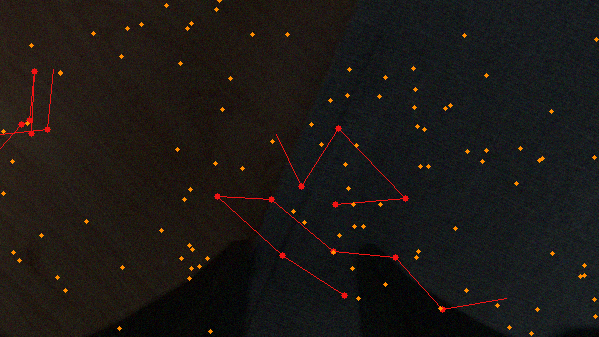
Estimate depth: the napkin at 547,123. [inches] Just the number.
5.5
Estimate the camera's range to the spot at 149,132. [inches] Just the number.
5.9
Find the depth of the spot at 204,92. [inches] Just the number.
5.8
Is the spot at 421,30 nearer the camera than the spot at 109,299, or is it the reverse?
spot at 421,30
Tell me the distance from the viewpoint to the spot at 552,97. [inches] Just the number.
5.4
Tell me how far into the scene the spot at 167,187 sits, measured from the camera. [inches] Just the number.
6.0
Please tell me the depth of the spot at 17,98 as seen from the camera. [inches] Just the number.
6.0
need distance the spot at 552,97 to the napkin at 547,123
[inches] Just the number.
0.3
